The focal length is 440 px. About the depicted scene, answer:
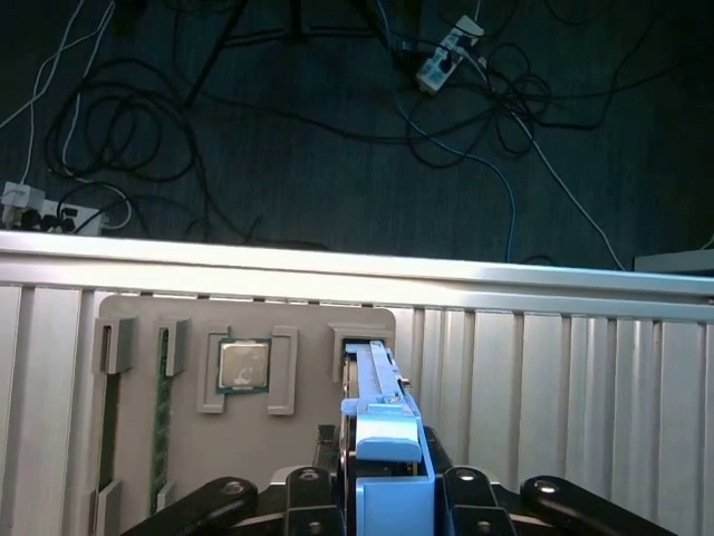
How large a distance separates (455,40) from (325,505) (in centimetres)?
134.0

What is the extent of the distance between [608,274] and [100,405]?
387 mm

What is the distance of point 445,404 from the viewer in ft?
1.101

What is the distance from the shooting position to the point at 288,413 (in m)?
0.305

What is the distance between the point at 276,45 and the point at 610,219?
3.443ft

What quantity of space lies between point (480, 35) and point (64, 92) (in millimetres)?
1115

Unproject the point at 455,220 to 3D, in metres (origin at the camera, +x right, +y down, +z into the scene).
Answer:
(0.269, -0.145, 1.203)

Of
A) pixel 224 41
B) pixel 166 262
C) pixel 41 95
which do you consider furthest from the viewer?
pixel 41 95

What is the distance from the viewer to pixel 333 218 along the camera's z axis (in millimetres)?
1168

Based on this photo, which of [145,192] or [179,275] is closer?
[179,275]

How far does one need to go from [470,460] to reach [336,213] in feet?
2.953

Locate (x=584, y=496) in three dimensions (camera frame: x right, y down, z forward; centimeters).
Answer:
(5.3, 5.2, 10.2)

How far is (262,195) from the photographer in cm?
115.2

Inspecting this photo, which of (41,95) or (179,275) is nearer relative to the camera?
(179,275)

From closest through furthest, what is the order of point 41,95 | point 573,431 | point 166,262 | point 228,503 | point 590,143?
point 228,503 → point 166,262 → point 573,431 → point 41,95 → point 590,143

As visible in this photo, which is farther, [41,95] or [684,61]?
[684,61]

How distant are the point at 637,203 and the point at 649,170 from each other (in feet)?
0.352

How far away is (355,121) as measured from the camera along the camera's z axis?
1.187 m

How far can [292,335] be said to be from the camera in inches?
12.08

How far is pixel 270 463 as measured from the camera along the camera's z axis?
308mm

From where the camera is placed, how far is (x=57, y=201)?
109.6 centimetres

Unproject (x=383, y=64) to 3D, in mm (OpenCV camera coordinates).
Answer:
(72, -572, 1199)

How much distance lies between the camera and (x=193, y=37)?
3.771 ft
